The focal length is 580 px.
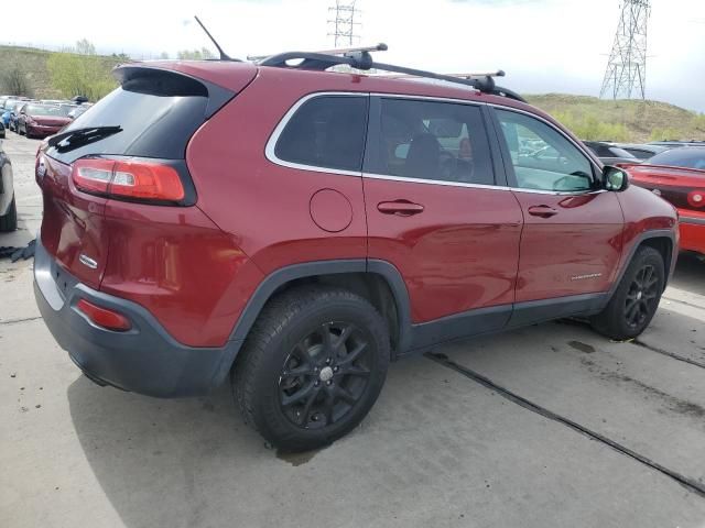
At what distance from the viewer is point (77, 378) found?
11.3ft

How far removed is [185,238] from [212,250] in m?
0.12

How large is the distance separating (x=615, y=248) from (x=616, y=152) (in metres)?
10.9

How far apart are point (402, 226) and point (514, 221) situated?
2.97ft

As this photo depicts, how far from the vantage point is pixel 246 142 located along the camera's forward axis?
248 centimetres

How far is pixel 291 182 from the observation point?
255 cm

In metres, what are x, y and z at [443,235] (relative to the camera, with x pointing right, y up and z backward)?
(0.48, 0.15, -3.09)

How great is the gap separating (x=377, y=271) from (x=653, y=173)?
515 cm

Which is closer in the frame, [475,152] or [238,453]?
[238,453]

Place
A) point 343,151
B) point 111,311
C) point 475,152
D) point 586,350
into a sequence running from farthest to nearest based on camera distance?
point 586,350, point 475,152, point 343,151, point 111,311

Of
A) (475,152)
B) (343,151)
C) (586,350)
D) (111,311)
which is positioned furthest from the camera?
(586,350)

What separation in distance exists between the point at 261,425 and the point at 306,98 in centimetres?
154

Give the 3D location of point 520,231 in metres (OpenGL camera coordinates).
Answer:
(1.02, 0.20, -3.51)

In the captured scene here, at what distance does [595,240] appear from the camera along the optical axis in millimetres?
4066

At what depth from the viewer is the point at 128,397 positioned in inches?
129

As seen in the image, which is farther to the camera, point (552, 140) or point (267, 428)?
point (552, 140)

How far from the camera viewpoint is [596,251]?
4.11 m

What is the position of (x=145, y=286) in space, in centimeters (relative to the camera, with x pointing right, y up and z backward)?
(-82, -9, -231)

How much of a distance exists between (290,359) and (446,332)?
3.48 ft

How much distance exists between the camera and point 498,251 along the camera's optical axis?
341cm

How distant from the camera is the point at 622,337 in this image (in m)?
4.70

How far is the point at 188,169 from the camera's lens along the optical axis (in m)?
2.32

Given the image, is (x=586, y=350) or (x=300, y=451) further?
(x=586, y=350)
